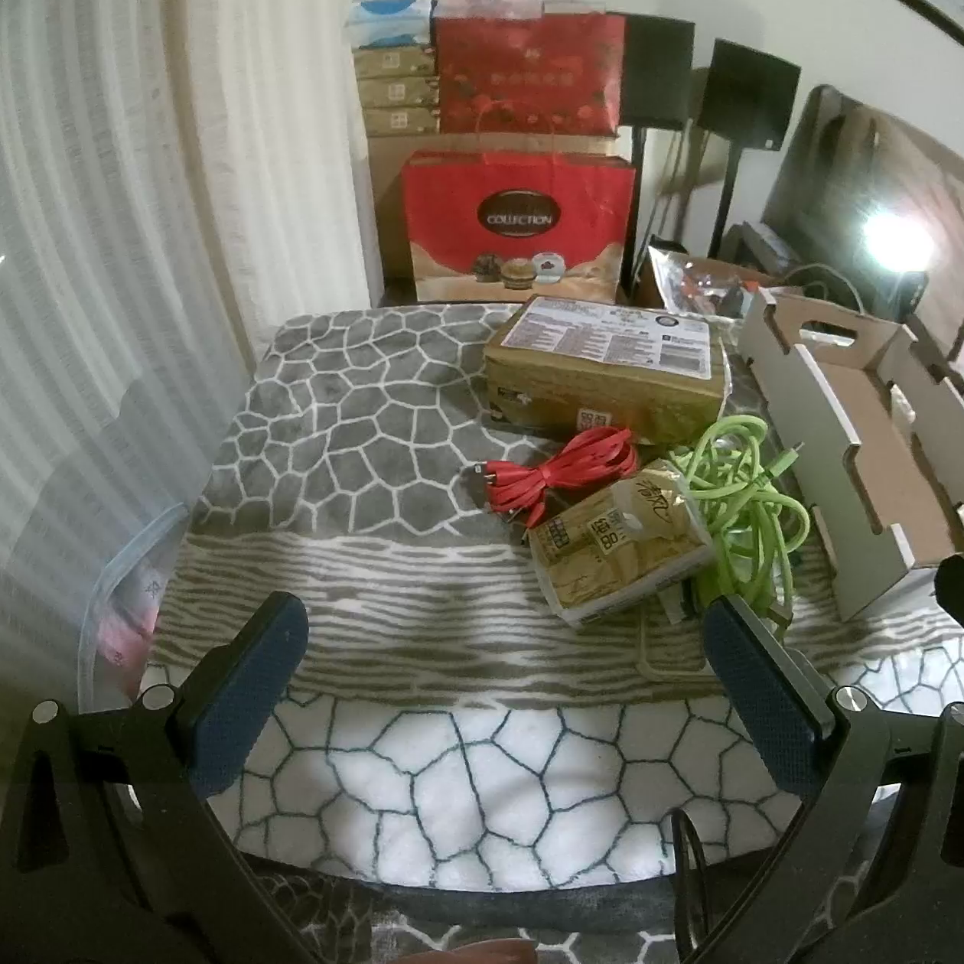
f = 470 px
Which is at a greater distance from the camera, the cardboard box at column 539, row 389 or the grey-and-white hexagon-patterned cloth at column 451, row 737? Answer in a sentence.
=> Of the cardboard box at column 539, row 389 and the grey-and-white hexagon-patterned cloth at column 451, row 737, the one sitting further away is the cardboard box.
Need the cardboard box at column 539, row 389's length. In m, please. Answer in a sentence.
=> The span of the cardboard box at column 539, row 389 along its longest direction is 0.129 metres.
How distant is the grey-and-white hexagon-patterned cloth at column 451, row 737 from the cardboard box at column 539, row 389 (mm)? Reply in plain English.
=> Straight-line distance, the cardboard box at column 539, row 389 to the grey-and-white hexagon-patterned cloth at column 451, row 737: 182 millimetres.
